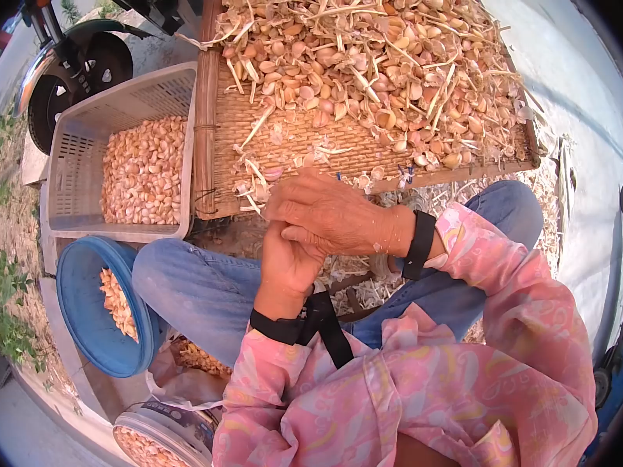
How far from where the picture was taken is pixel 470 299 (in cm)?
29.0

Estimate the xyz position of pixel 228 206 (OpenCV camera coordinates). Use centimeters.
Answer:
(-12.6, -4.2, 34.8)

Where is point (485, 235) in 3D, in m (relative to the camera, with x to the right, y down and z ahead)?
(0.206, 0.001, 0.228)

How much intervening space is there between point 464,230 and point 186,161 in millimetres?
420

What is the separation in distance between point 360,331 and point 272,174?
272mm

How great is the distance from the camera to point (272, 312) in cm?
26.2

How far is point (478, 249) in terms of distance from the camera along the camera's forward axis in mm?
216

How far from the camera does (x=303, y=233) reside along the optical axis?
245mm

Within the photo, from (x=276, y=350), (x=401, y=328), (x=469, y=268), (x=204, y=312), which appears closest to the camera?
(x=469, y=268)

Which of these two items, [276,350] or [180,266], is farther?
[180,266]

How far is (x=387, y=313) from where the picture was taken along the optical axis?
1.159 ft

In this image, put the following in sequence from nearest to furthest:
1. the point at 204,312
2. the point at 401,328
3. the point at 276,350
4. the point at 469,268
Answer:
the point at 469,268 → the point at 276,350 → the point at 401,328 → the point at 204,312

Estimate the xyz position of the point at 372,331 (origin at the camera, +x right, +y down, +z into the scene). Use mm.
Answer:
(93, 148, 332)

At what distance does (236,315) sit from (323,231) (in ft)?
0.67

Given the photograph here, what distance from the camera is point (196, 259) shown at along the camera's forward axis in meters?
0.35

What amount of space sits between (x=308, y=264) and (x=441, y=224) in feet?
0.53

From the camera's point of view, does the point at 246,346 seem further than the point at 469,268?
Yes

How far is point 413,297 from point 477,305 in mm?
109

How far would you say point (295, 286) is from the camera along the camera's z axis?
0.880ft

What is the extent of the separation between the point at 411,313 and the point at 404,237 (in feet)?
0.52

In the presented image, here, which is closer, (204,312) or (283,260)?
(283,260)

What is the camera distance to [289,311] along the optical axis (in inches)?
10.50

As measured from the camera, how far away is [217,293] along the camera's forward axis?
0.34 meters
